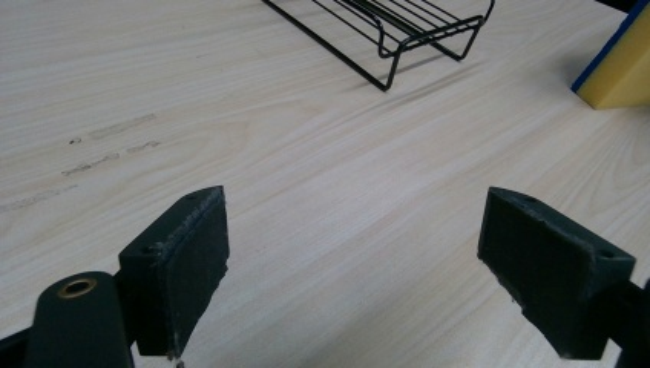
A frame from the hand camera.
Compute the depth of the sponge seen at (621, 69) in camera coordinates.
277 mm
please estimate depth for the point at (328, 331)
151 mm
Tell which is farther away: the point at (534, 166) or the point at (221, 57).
the point at (221, 57)
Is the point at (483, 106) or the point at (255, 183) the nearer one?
the point at (255, 183)
